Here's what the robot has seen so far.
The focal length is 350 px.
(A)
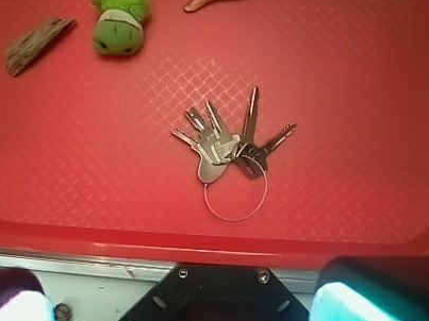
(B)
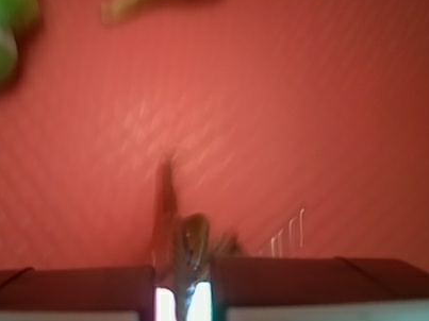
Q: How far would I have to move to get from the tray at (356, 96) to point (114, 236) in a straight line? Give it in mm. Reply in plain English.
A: The direct distance between the tray at (356, 96) and point (114, 236) works out to 131 mm.
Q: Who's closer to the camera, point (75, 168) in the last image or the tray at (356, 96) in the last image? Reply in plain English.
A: Measured from the camera, the closer of point (75, 168) in the last image and the tray at (356, 96) in the last image is point (75, 168) in the last image.
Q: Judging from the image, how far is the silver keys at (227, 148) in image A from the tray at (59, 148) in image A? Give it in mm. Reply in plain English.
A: Going straight from the silver keys at (227, 148) in image A to the tray at (59, 148) in image A covers 131 mm.
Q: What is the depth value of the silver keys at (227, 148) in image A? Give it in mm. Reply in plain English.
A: In camera coordinates, the silver keys at (227, 148) in image A has a depth of 271 mm.
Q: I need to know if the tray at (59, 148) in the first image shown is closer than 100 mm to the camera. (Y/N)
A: N
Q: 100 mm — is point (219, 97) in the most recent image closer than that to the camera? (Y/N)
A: N
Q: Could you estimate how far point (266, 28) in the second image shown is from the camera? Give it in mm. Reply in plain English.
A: From the lens, point (266, 28) in the second image shown is about 171 mm away.
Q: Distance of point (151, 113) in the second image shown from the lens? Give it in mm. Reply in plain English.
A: The camera sees point (151, 113) in the second image shown at a depth of 156 mm.
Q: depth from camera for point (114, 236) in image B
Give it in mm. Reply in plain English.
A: In camera coordinates, point (114, 236) in image B has a depth of 147 mm.
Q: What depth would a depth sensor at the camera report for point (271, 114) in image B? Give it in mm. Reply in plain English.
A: The distance from the camera to point (271, 114) in image B is 166 mm.
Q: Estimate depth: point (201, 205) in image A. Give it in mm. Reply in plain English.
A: Point (201, 205) in image A appears at a camera distance of 272 mm.
